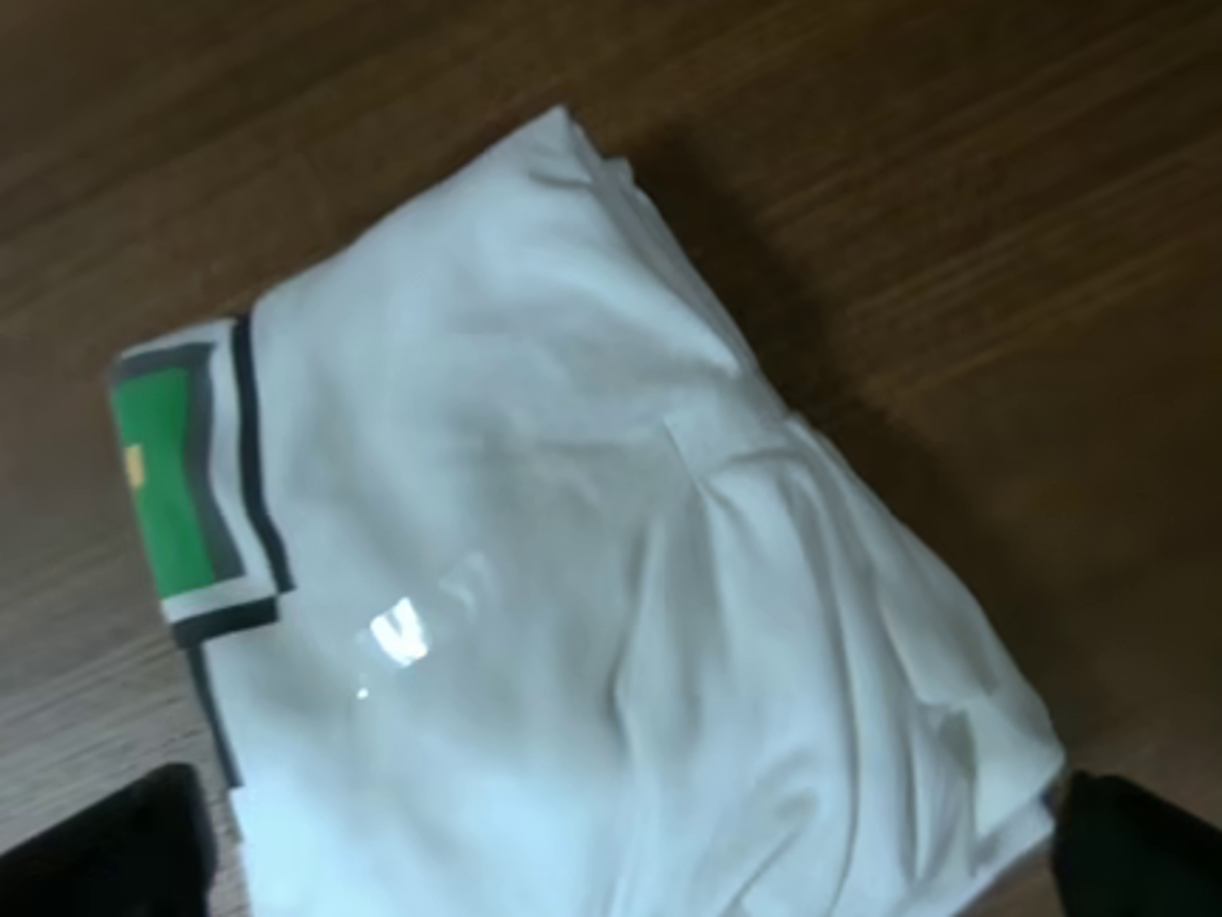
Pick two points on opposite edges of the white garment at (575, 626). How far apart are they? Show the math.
True size ≈ 15.3 cm
Opposite edges: (239, 820), (847, 470)
Size in pixels = √((847 − 239)² + (820 − 470)²) = 702 px
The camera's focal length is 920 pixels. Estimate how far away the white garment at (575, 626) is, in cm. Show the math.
Distance = focal length × true size / size in pixels = 920 × 15.3 / 702 = 20.1 cm
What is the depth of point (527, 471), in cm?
19.2
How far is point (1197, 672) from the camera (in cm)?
19.3
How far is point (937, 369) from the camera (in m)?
0.210
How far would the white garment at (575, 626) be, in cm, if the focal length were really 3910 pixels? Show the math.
Distance = focal length × true size / size in pixels = 3910 × 15.3 / 702 = 85.2 cm
